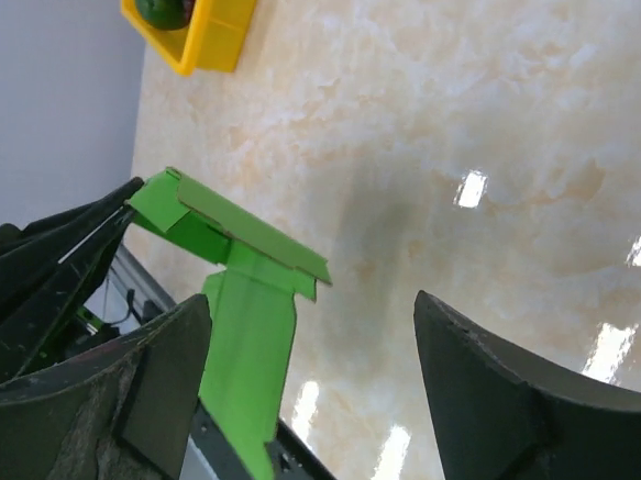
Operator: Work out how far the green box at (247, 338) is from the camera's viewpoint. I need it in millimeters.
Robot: 270 millimeters
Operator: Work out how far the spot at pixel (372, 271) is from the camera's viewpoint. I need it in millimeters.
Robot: 326 millimeters
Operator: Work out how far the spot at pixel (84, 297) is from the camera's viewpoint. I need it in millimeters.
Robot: 243 millimeters
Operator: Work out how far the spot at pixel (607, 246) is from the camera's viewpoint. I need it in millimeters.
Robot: 210 millimeters
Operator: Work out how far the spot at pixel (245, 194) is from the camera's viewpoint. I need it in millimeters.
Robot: 458 millimeters
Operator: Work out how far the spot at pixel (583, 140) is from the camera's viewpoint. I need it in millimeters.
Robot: 218 millimeters
